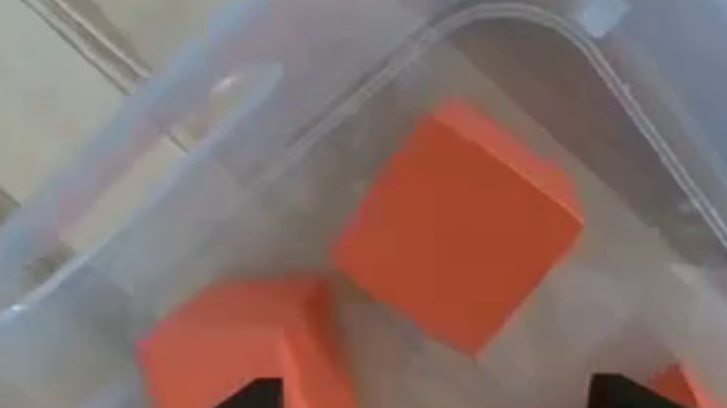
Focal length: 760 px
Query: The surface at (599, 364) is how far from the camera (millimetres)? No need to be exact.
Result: ~156 mm
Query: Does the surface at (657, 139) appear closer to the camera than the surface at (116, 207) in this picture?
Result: Yes
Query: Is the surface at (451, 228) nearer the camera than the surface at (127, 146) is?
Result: Yes
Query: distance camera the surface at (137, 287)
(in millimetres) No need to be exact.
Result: ~171 mm
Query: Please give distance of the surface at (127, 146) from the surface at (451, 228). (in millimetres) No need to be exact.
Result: ~76 mm
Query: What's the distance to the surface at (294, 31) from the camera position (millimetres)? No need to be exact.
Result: ~151 mm
